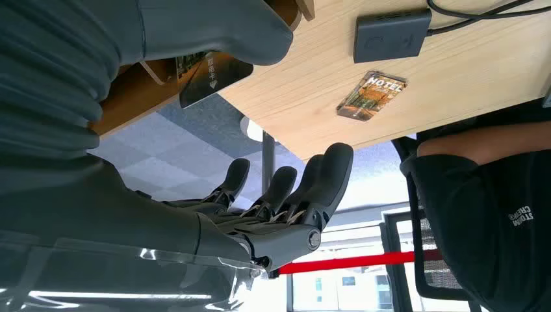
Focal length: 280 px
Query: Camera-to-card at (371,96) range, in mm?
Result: Looks like 306 mm.
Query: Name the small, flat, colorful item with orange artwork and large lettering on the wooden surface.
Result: A card or small packet with printed artwork
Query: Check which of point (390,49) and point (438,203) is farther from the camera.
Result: Farther: point (438,203)
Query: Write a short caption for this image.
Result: A black robotic hand beside a wooden table in a bright office-like room.
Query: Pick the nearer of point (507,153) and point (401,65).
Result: Point (401,65), by the look of it.
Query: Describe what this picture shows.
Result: A dark robotic hand with jointed fingers reaches near a light wooden table holding a colorful printed item and a black box with a cable, while a person in a black shirt is beside the table in a bright room with windows.
